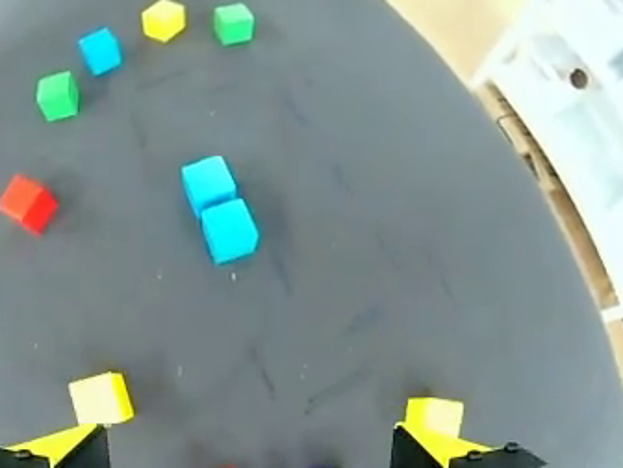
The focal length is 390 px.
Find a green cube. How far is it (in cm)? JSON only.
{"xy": [56, 90], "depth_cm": 26.8}
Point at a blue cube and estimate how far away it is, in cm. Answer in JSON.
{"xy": [228, 229], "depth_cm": 25.1}
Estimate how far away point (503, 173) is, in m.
0.327
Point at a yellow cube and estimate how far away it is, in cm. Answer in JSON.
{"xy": [101, 402], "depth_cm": 21.5}
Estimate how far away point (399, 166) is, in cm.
31.4
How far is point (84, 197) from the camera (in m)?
0.278
